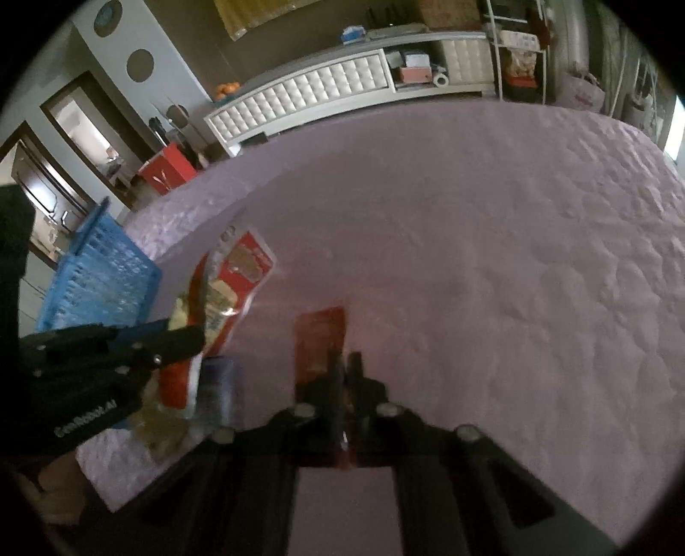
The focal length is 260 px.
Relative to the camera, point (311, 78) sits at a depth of 1004 millimetres.
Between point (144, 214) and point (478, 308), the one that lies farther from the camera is point (144, 214).
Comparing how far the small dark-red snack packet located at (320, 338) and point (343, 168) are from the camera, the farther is point (343, 168).
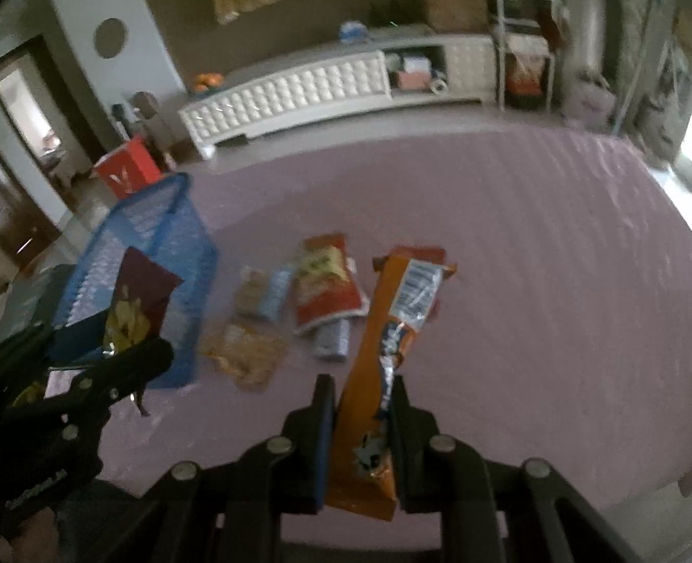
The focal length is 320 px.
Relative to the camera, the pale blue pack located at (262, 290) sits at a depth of 345 millimetres.
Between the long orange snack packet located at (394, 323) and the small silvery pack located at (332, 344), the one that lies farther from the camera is the small silvery pack.
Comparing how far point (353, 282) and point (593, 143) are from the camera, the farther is point (593, 143).
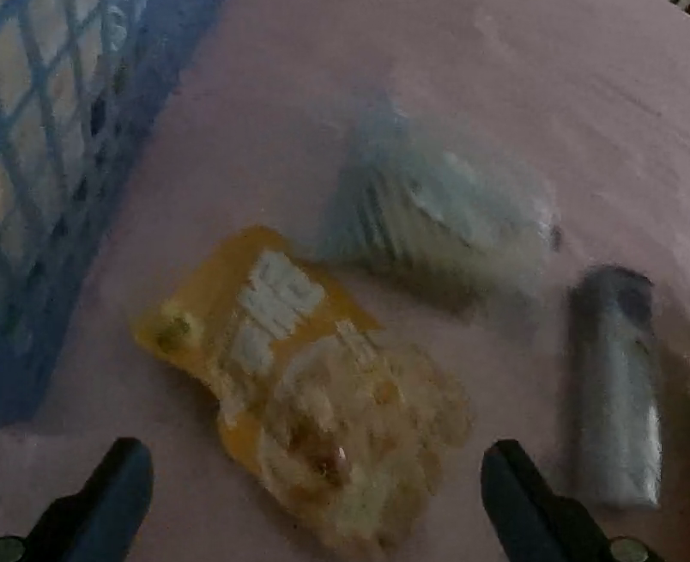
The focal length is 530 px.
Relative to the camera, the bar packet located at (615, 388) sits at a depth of 146 millimetres.
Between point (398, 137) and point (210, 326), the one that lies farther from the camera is point (398, 137).
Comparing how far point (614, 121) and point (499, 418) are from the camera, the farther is point (614, 121).
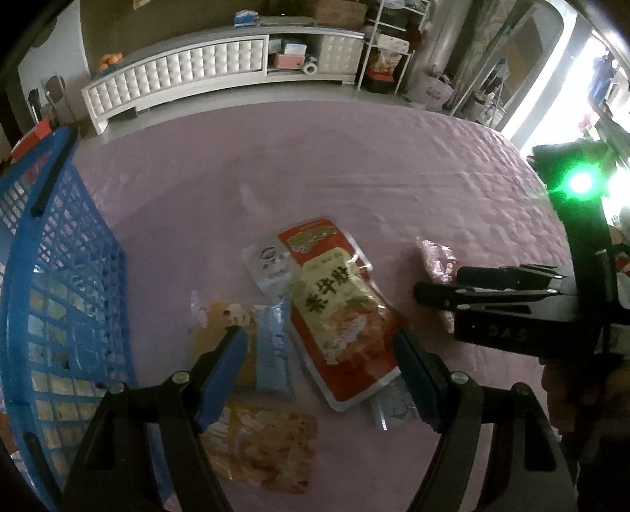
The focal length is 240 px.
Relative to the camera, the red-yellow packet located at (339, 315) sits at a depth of 147 millimetres.
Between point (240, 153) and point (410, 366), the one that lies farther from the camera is point (240, 153).
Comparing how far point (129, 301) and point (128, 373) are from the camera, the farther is point (129, 301).
